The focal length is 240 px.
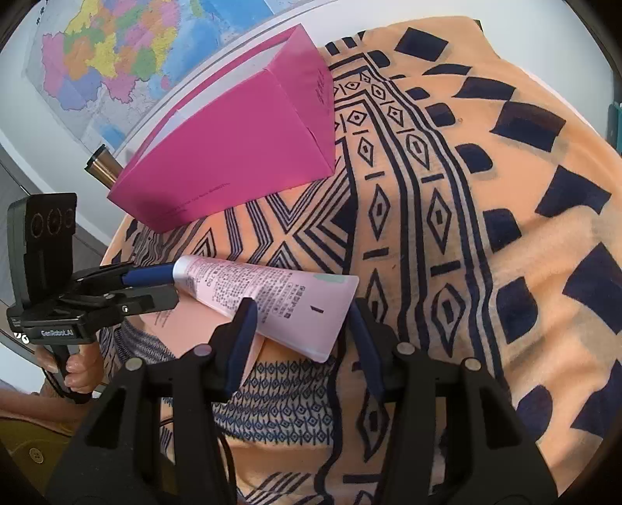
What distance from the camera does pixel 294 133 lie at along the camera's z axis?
0.527ft

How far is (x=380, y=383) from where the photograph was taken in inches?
2.62

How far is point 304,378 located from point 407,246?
0.094 meters

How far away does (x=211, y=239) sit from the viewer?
9.22 inches

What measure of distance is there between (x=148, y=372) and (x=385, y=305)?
11.3cm

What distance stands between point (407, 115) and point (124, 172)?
373mm

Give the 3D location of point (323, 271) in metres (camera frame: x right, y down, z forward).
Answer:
(0.013, 0.015, 0.149)

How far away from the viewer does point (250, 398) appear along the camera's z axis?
122mm

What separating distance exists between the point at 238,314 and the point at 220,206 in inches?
6.78

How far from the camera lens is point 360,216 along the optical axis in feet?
0.514

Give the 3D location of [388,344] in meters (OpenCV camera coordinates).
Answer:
(0.032, 0.036, 0.079)

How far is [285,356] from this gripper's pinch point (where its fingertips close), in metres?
0.030

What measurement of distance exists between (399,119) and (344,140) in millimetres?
59

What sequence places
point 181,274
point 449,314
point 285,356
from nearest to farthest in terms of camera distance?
point 449,314 < point 285,356 < point 181,274

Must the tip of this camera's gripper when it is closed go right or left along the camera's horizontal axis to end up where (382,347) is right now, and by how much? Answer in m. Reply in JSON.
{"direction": "right", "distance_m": 0.028}

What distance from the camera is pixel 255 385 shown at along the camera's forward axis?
0.127m

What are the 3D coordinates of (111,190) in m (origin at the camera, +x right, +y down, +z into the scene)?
(-0.256, -0.075, 0.240)

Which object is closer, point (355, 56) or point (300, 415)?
point (300, 415)

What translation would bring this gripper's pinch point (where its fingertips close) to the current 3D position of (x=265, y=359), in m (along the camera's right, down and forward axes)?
(-0.024, 0.032, 0.005)

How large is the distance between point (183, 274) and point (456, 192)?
0.195 metres

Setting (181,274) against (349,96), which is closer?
(181,274)

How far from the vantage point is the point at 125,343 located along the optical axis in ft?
0.723

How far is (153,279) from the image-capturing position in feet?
0.515

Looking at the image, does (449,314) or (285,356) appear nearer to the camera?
(449,314)

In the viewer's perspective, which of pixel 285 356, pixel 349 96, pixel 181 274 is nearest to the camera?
pixel 285 356

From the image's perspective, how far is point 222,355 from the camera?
2.93 inches

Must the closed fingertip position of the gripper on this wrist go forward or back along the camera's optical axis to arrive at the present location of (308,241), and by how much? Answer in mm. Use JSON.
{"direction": "forward", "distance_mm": 40}
